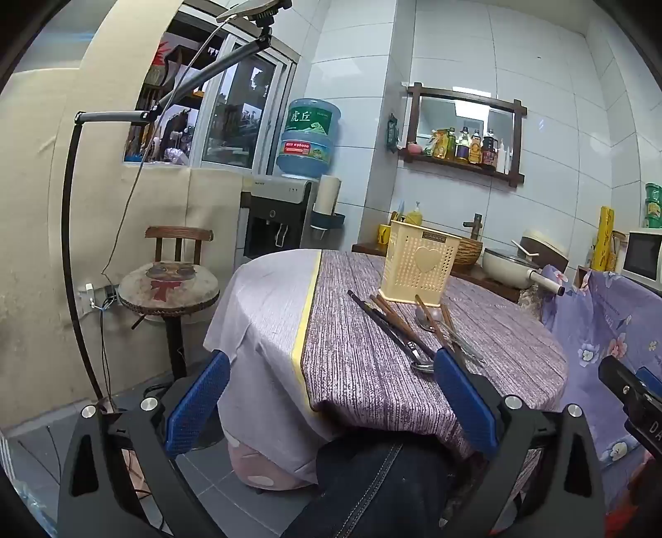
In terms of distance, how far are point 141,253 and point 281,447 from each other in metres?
0.85

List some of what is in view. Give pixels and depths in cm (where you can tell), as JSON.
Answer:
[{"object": "lamp stand", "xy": [66, 248]}, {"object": "water dispenser", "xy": [281, 215]}, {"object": "wooden stool", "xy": [169, 286], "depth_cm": 59.7}, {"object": "purple-clothed round table", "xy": [372, 372], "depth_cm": 26.3}, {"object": "cream plastic utensil holder", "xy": [421, 264], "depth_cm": 47.7}]

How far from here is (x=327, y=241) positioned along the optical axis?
130.3 cm

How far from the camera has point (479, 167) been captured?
1131mm

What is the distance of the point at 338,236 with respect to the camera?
1.28m

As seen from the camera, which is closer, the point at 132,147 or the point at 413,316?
the point at 413,316

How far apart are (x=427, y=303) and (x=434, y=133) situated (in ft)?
4.04

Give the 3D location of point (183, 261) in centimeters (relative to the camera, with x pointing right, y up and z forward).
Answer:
(-56.4, 6.1, 84.6)

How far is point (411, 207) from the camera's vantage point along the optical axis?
1.45 meters

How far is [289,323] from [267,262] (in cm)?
29.8

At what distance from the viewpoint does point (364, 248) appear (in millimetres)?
1155

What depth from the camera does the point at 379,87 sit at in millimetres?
1016

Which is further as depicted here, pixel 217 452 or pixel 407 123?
pixel 407 123

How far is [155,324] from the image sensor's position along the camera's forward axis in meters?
0.85

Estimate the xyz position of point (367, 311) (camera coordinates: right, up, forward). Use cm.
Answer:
(6.0, -5.5, 42.2)

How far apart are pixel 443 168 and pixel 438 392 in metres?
1.44

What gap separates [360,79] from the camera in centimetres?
104.7

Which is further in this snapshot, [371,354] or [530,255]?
[530,255]
